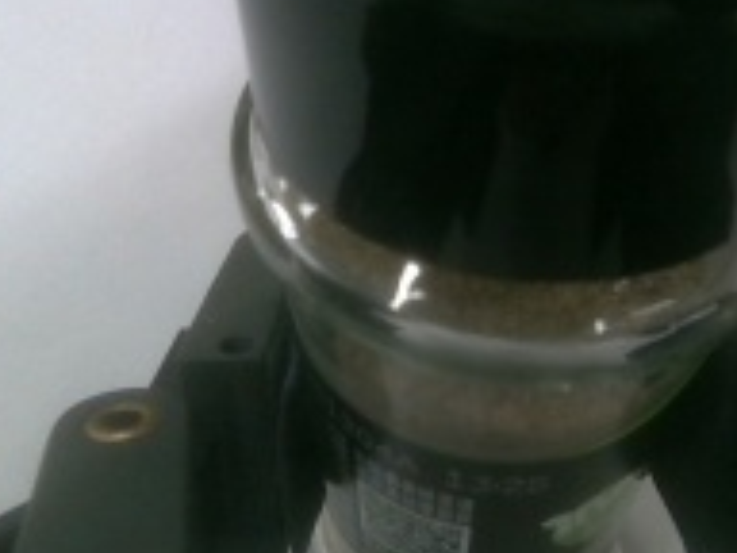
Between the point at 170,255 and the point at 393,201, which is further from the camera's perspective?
the point at 170,255

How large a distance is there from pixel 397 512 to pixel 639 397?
2.5cm

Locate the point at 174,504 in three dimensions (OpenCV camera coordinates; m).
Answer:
(-0.012, 0.014, 0.052)

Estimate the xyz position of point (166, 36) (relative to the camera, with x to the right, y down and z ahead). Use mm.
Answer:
(-50, -59, 204)

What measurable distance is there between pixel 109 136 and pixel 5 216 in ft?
0.09

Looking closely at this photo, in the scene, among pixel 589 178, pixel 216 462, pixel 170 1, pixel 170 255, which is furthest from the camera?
pixel 170 1

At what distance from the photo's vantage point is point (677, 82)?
38 millimetres

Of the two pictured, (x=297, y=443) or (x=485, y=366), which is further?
(x=297, y=443)

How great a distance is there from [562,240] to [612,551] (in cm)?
6.0

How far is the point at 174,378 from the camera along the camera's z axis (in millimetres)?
68

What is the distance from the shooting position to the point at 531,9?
35mm

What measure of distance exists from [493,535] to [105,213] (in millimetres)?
120

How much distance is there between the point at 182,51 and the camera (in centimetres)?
20.1

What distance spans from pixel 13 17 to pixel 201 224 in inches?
3.63

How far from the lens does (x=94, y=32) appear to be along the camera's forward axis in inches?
8.12

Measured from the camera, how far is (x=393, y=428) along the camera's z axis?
0.06m

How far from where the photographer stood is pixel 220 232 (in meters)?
0.16

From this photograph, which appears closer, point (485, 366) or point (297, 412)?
point (485, 366)

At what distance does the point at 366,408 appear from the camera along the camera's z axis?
0.06 metres

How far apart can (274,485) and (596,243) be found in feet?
0.11

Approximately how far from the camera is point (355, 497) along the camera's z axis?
0.08m

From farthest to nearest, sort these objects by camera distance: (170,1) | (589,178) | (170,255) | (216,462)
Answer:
1. (170,1)
2. (170,255)
3. (216,462)
4. (589,178)

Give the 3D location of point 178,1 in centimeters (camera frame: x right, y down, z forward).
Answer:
(-4.9, -7.1, 21.4)
